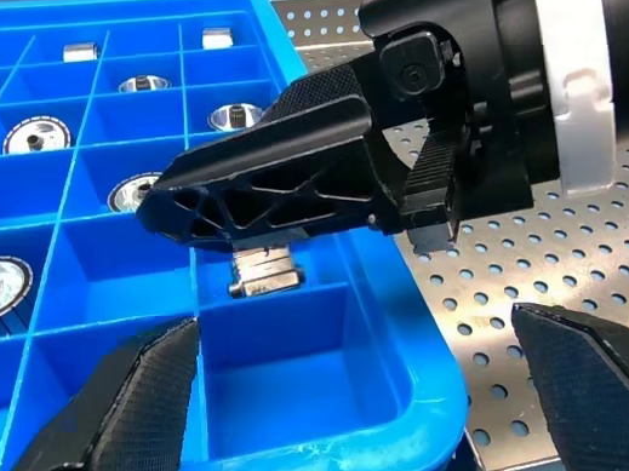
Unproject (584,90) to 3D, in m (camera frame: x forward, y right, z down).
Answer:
(0.095, 0.053, -0.029)

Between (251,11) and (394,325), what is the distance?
0.829 feet

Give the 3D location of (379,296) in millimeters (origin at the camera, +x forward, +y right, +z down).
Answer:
(142, 19, 18)

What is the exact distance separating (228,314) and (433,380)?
0.077m

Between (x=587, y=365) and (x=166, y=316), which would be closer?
(x=587, y=365)

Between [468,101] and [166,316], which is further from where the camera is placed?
[166,316]

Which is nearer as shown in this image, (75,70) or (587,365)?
(587,365)

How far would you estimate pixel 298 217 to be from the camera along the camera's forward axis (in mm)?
111

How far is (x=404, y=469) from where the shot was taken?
0.341 ft

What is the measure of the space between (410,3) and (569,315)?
7.2 cm

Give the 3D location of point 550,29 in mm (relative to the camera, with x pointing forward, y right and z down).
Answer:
(94, 46, -40)

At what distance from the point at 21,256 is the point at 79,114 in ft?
0.300

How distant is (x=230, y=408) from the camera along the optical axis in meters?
0.183

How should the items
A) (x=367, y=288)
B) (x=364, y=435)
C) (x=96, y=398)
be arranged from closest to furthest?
(x=96, y=398), (x=364, y=435), (x=367, y=288)

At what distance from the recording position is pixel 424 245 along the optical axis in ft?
0.360

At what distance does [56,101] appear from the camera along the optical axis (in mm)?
241

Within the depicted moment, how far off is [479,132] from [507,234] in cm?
20.0

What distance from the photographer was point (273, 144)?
10.7cm

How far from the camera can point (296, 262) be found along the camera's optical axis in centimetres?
22.1

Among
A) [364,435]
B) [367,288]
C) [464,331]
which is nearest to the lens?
[364,435]

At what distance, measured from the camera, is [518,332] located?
0.102 m

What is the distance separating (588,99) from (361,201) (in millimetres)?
49

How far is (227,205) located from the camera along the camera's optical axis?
0.113 metres
